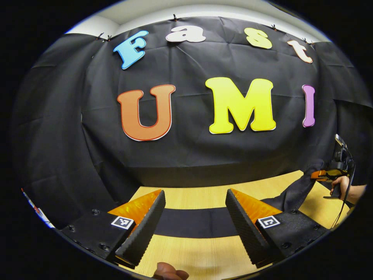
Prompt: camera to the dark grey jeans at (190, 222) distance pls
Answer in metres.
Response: Looks like 0.393 m.

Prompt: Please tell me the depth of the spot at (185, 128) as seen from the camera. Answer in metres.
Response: The depth is 0.574 m.

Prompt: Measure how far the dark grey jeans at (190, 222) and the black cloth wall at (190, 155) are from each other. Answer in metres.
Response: My estimate is 0.352 m.

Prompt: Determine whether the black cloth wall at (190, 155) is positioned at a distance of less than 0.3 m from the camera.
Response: No.

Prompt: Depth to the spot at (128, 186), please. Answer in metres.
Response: The depth is 0.668 m.

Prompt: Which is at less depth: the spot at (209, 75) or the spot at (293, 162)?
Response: The spot at (209, 75) sits closer.

